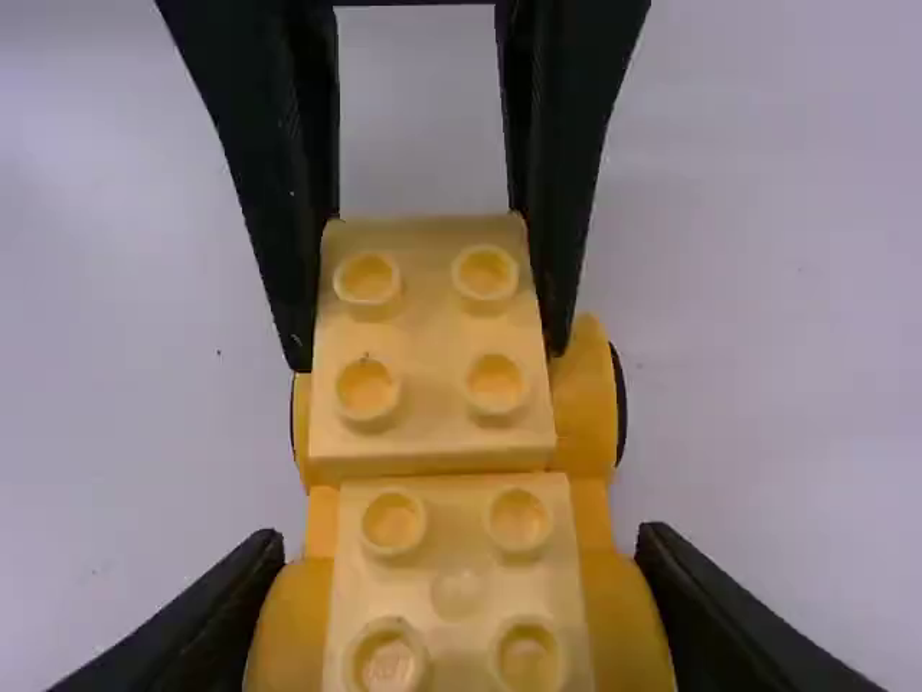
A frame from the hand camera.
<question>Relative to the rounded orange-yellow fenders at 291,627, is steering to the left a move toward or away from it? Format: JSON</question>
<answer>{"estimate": "toward"}</answer>
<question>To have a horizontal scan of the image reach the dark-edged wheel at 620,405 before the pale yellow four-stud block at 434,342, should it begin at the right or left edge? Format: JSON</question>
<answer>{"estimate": "right"}</answer>
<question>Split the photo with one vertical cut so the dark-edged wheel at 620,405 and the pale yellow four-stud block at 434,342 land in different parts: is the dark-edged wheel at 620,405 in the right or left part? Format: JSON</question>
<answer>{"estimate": "right"}</answer>
